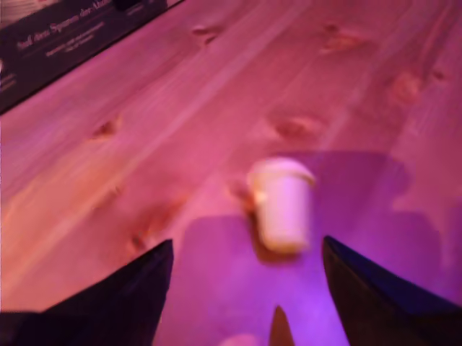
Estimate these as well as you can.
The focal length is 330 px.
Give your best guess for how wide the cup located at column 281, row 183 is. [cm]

about 3 centimeters

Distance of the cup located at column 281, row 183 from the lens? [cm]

about 18 centimeters

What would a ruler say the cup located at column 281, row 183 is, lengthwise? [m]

about 0.05 meters

